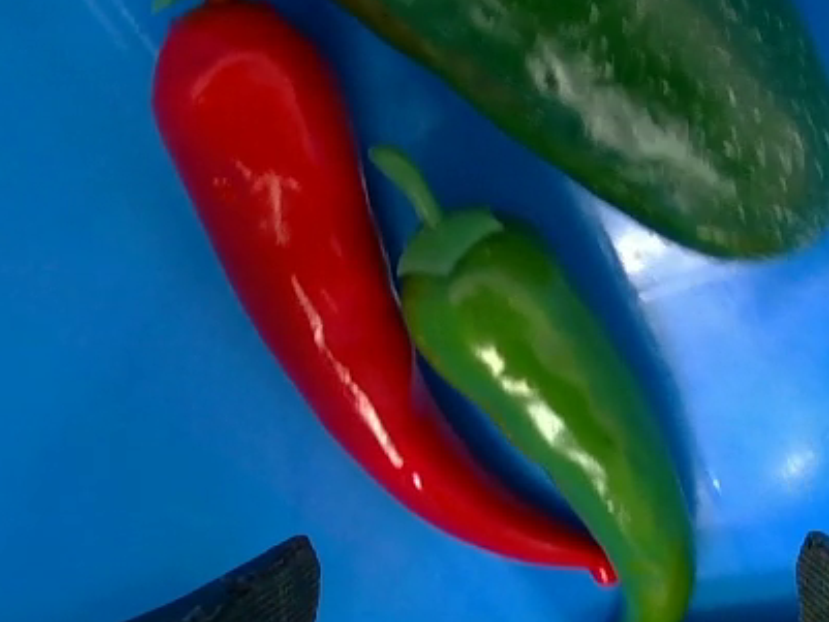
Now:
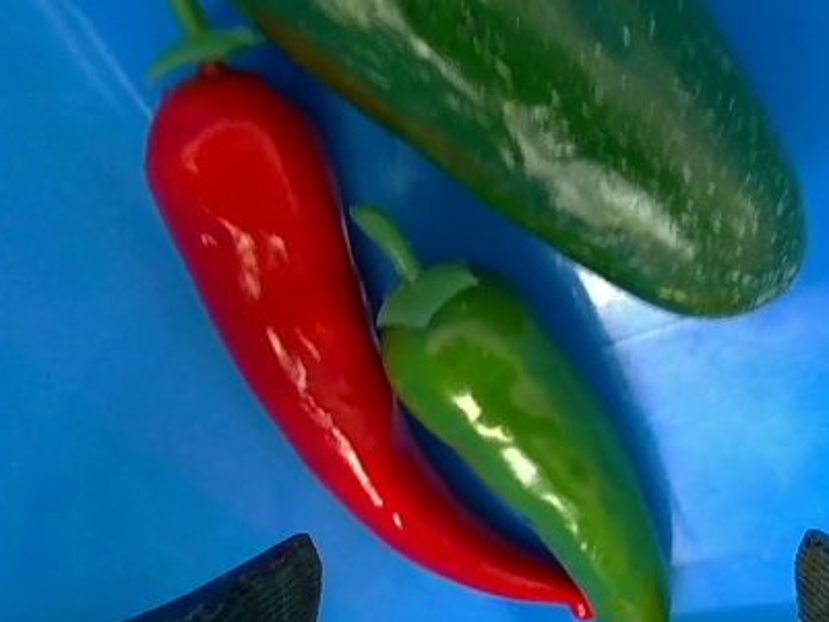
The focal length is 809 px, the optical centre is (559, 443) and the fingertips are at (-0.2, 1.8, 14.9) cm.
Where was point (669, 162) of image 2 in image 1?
[714, 85]
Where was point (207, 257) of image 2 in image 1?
[219, 199]
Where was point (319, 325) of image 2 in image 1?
[336, 275]
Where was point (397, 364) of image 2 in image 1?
[419, 315]
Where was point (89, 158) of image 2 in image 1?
[94, 97]
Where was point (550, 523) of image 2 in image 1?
[576, 483]
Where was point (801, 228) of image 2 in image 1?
out of view
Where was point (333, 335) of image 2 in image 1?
[351, 286]
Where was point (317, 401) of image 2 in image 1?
[335, 355]
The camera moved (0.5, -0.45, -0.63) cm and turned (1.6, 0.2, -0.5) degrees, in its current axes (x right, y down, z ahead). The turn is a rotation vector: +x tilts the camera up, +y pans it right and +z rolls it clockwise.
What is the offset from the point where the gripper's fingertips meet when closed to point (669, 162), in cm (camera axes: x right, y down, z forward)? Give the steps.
In image 1: (714, 85)
Lens distortion: small
Without the rotation = (714, 85) rotated by (-1.6, -0.2, 0.5) degrees = (712, 113)
Shift in y = 113 − 162 = -49 px
Pixels from centre = 113 − 443 = -330 px
Depth = (focal length × move down − pixels from centre × move ahead) ÷ shift = (809 × (-0.45) − (-330) × (-0.63)) ÷ (-49) = (-364.05 − 207.9) ÷ (-49) = -571.95 ÷ (-49) = 11.7 cm
Right of the camera = (x − centre x) × depth ÷ focal length = (669 − 559) × 11.7 ÷ 809 = 1.6 cm
Down from the camera = (y − centre y) × depth ÷ focal length = (162 − 443) × 11.7 ÷ 809 = -4.1 cm
Offset = (right, down, depth) − fingertips = (1.6, -4.1, 11.7) − (-0.2, 1.8, 14.9) = (1.8, -5.9, -3.2) cm
Is that point where the fingertips would close? no
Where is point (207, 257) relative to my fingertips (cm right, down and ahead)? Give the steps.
In image 1: (219, 199)
Lens distortion: small
Without the rotation = (219, 199) rotated by (-1.6, -0.2, 0.5) degrees = (220, 220)
Shift in y = 220 − 257 = -37 px
Pixels from centre = 220 − 443 = -223 px
Depth = (focal length × move down − pixels from centre × move ahead) ÷ shift = (809 × (-0.45) − (-223) × (-0.63)) ÷ (-37) = (-364.05 − 140.49) ÷ (-37) = -504.54 ÷ (-37) = 13.6 cm
Right of the camera = (x − centre x) × depth ÷ focal length = (207 − 559) × 13.6 ÷ 809 = -5.9 cm
Down from the camera = (y − centre y) × depth ÷ focal length = (257 − 443) × 13.6 ÷ 809 = -3.1 cm
Offset = (right, down, depth) − fingertips = (-5.9, -3.1, 13.6) − (-0.2, 1.8, 14.9) = (-5.7, -4.9, -1.3) cm
Is that point where the fingertips would close? no
